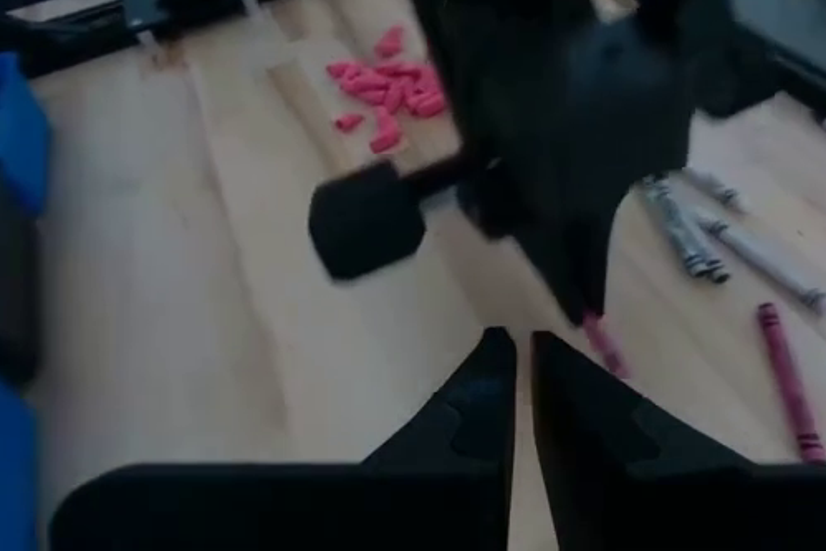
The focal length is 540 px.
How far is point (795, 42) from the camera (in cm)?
39.4
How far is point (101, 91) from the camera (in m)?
0.488
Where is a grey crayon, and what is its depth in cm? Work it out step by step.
Location: (740, 242)
Edge pixels: (695, 209), (824, 304)
Size in the image = sqrt((824 - 695)**2 + (304 - 209)**2) = 160 px
Real size ~ 8.3 cm
Depth = focal length * real size / size in the image = 540 * 8.3 / 160 = 28.0 cm
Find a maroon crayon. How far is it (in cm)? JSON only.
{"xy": [792, 388], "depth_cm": 24.7}
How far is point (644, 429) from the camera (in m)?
0.066
